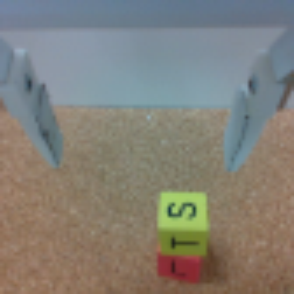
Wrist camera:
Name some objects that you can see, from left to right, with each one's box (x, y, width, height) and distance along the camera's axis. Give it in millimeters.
red letter cube: [158, 245, 45, 39]; 294 mm
yellow letter cube: [158, 192, 52, 64]; 264 mm

